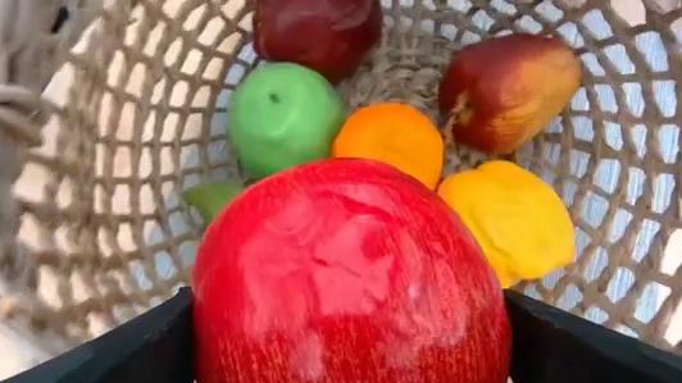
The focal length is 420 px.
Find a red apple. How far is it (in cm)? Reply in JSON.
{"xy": [349, 308], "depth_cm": 8.0}
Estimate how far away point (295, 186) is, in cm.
9.3
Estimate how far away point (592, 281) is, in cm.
24.6
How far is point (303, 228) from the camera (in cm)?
8.7
